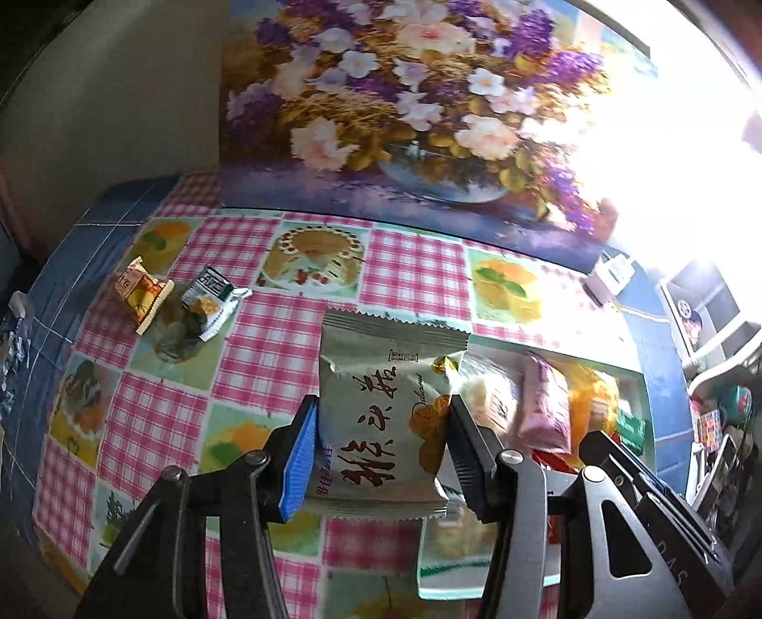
Prompt: Suppose the camera faces due south. Is the orange snack packet at 138,289 on the east or west side of the white snack packet at 387,374? Return JSON.
Response: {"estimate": "east"}

Prompt: If a tool sweeps the white snack packet at 387,374 leftward in the camera image, does the white snack packet at 387,374 get closer to the orange snack packet at 138,289? Return JSON.
Response: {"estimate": "yes"}

